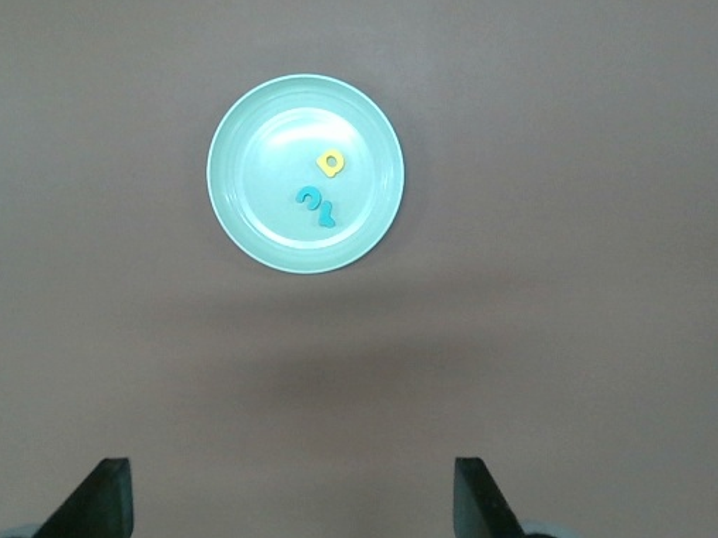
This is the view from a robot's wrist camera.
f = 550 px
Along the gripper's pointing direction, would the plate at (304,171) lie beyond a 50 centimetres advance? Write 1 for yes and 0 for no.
0
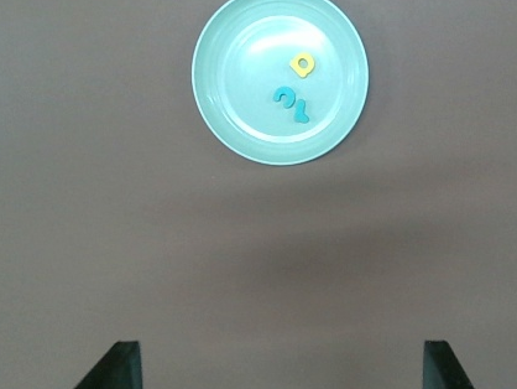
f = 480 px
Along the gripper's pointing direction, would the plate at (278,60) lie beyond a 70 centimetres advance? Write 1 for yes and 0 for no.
0
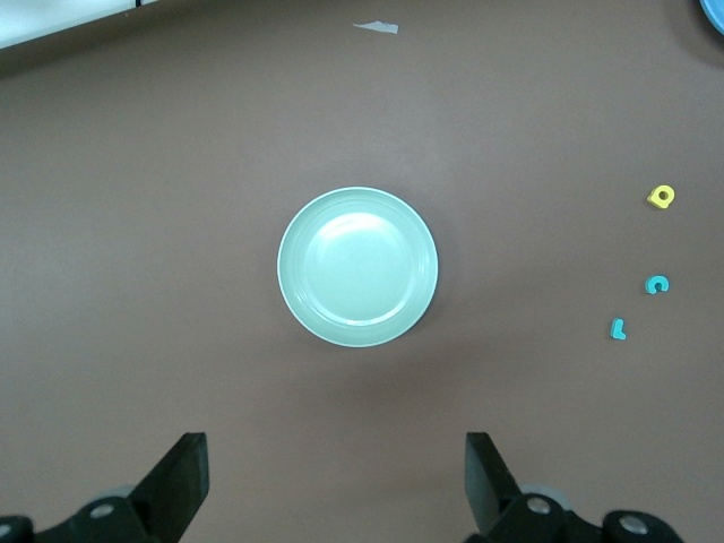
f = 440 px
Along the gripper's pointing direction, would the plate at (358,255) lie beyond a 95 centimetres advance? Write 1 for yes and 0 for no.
0
